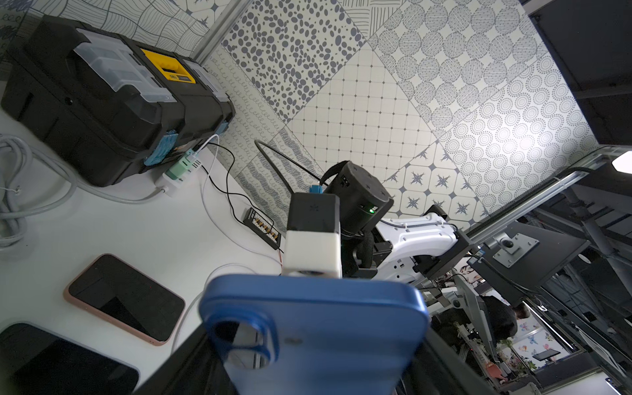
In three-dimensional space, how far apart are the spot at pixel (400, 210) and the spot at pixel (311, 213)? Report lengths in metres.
around 0.73 m

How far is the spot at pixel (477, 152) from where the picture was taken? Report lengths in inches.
around 28 in

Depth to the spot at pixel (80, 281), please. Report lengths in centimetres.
around 30 cm

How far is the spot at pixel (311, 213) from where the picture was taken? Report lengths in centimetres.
around 13 cm

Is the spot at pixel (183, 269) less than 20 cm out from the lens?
no

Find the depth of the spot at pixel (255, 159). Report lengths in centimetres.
around 80 cm

